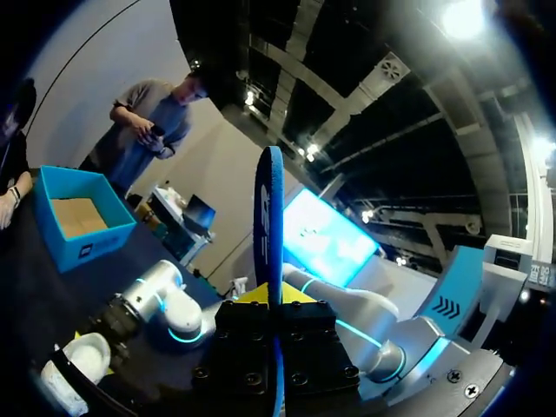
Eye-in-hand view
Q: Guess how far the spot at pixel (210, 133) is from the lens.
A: 2.36m.
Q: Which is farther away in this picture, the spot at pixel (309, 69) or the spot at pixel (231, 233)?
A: The spot at pixel (309, 69).
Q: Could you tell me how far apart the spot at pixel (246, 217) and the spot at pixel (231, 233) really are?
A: 0.27m.
